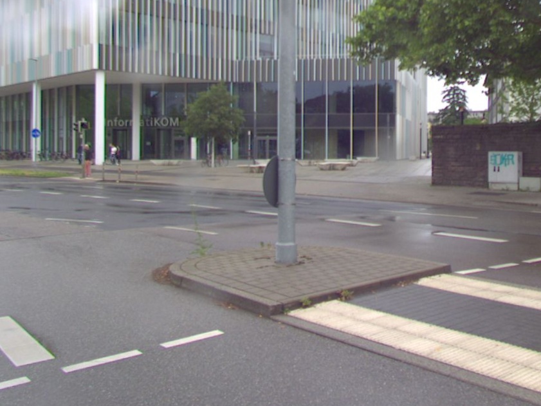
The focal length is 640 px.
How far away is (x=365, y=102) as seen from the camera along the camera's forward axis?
204 feet

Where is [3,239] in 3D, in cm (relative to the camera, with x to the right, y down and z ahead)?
(-427, 54, 1113)

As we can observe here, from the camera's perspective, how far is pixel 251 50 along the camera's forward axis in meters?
67.2

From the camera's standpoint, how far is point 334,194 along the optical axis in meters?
23.9

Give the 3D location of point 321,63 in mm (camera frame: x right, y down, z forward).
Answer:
(5157, -13536, 63141)

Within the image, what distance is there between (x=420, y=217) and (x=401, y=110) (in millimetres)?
54500

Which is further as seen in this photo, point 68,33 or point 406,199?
point 68,33

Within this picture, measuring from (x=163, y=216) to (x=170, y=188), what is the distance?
15629 millimetres

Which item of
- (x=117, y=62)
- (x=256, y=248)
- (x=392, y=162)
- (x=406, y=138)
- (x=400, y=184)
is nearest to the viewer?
(x=256, y=248)

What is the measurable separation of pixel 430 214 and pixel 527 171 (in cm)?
780

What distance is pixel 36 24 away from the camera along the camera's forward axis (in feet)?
218

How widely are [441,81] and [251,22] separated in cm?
4096

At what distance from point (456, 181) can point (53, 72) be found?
162 ft

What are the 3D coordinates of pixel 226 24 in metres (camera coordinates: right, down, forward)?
(-4.36, -17.72, 65.28)

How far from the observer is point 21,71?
69.8m

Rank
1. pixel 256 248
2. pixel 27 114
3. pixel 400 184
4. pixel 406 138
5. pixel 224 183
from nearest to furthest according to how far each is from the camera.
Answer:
1. pixel 256 248
2. pixel 400 184
3. pixel 224 183
4. pixel 406 138
5. pixel 27 114

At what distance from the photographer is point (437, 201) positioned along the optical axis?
64.6 ft

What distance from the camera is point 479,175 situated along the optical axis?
2309 cm

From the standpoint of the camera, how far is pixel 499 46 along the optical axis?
18.2 m

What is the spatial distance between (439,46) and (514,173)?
6.51m

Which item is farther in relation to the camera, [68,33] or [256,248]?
[68,33]

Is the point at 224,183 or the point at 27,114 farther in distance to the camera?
the point at 27,114

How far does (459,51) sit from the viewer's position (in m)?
17.2
